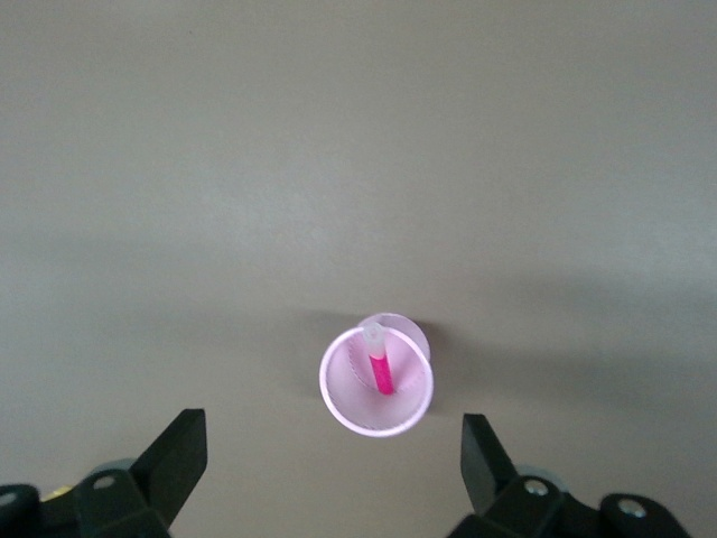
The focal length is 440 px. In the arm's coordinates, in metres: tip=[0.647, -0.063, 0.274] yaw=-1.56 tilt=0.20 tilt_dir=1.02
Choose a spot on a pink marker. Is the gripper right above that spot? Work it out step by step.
Pink marker: pixel (372, 331)
Spot straight below the gripper: (399, 341)
Gap right in the picture ≈ -0.010 m
Gap up in the picture ≈ 0.022 m
Picture right, in the arm's axes = (cos(yaw), sin(yaw)) = (cos(-1.56), sin(-1.56)) = (0.011, -1.000)
Picture up, in the arm's axes = (-sin(yaw), cos(yaw)) = (1.000, 0.011)
Move = gap right × picture right + gap up × picture up = -0.010 × (0.011, -1.000) + 0.022 × (1.000, 0.011) = (0.022, 0.010) m
Goal = tip + move = (0.647, -0.063) + (0.022, 0.010) = (0.669, -0.053) m
Length of the move = √(0.022² + 0.010²) = 0.024 m
Lined up (within 0.02 m)? 0.024 ≥ 0.02, so no
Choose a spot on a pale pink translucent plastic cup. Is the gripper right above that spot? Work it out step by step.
Pale pink translucent plastic cup: pixel (372, 414)
Spot straight below the gripper: (399, 341)
Gap right in the picture ≈ -0.020 m
Gap up in the picture ≈ -0.057 m
Picture right, in the arm's axes = (cos(yaw), sin(yaw)) = (cos(-1.56), sin(-1.56)) = (0.011, -1.000)
Picture up, in the arm's axes = (-sin(yaw), cos(yaw)) = (1.000, 0.011)
Move = gap right × picture right + gap up × picture up = -0.020 × (0.011, -1.000) + (-0.057) × (1.000, 0.011) = (-0.057, 0.019) m
Goal = tip + move = (0.647, -0.063) + (-0.057, 0.019) = (0.590, -0.044) m
Length of the move = √((-0.057)² + 0.019²) = 0.060 m
Lined up (within 0.02 m)? 0.060 ≥ 0.02, so no
